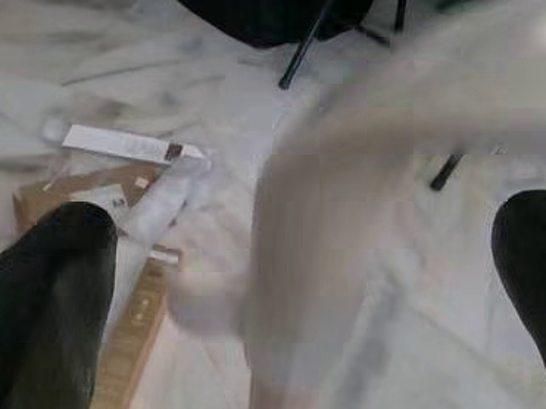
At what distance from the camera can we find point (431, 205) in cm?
110.6

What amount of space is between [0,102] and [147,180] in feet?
1.30

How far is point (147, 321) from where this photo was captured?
0.82 meters

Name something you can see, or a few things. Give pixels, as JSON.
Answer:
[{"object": "blurred handle", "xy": [299, 314]}]

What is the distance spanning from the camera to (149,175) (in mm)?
1033

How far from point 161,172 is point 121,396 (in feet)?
1.38

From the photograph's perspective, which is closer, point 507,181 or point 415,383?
point 415,383

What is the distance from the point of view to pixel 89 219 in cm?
9.1

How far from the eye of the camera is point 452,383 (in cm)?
86.5

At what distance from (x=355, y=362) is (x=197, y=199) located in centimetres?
38.3

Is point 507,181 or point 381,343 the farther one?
point 507,181

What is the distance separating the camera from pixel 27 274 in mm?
70

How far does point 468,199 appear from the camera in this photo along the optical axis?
3.697 feet

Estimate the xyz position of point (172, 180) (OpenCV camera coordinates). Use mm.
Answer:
(-170, -41, 998)

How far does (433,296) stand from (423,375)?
0.475ft

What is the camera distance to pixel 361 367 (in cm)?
86.3

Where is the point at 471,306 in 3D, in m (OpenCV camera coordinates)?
(0.312, 0.162, 0.961)
